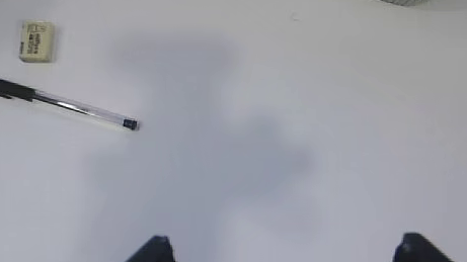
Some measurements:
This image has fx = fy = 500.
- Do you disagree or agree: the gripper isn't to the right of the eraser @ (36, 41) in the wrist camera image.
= disagree
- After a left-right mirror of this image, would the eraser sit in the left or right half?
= right
